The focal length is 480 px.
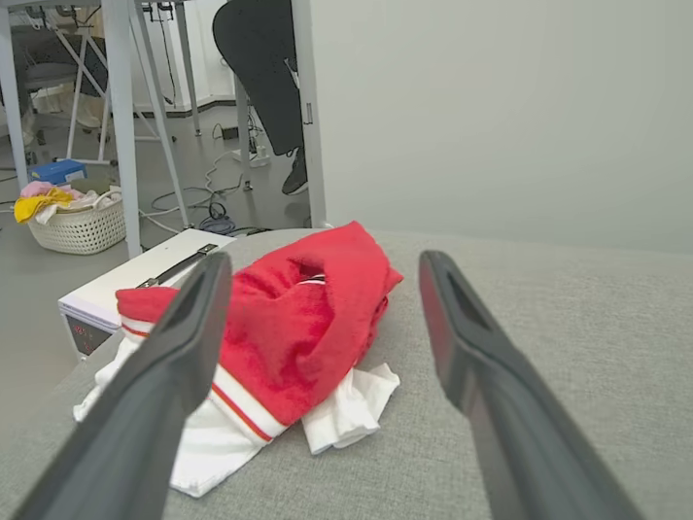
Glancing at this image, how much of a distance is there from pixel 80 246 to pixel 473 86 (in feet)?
3.868

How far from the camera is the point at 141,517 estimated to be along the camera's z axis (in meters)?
0.063

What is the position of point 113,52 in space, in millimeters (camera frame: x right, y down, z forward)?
(-514, -459, 980)

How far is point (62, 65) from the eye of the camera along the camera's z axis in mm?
2175

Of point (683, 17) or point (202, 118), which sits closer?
point (683, 17)

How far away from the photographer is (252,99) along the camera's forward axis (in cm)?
143.1

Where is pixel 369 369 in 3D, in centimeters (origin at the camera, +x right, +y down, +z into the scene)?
(1.6, 7.5, 33.4)

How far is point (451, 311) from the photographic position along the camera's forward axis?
3.54 inches

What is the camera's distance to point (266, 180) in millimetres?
1946

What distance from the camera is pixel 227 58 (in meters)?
1.365

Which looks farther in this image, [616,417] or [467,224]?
[467,224]

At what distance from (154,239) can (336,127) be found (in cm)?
90.5

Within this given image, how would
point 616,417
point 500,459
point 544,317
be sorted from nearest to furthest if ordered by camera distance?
1. point 500,459
2. point 616,417
3. point 544,317

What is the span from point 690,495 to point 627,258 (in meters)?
0.259

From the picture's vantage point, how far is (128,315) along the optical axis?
33.6 centimetres

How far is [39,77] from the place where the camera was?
6.879 ft

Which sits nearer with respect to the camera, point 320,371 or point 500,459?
point 500,459

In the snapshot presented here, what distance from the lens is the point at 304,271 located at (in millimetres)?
328

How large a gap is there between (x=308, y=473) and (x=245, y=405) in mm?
52

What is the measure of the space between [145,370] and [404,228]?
754mm

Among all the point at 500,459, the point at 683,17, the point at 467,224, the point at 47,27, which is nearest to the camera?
the point at 500,459

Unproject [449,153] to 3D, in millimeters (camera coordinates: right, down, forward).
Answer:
(154, -162, 723)

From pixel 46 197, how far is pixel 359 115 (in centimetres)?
102.9
